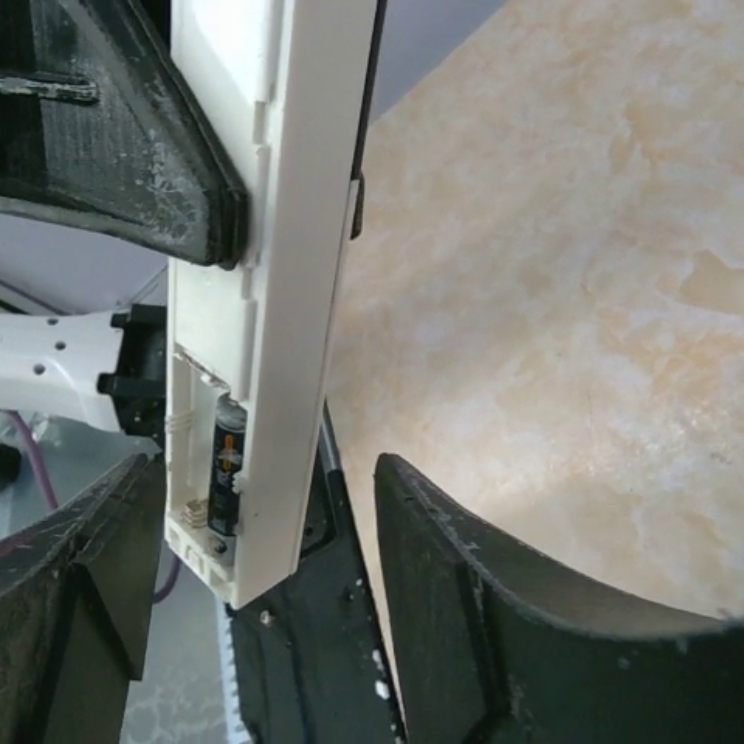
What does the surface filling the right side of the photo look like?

mottled beige and cream, like marble

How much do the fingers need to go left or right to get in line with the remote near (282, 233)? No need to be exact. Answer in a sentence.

To be in line with the remote near (282, 233), the fingertips should slide 4 mm to the right.

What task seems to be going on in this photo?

handling a remote's batteries

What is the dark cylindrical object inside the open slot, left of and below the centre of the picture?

It is a battery with a dark wrapper and an orange mark.

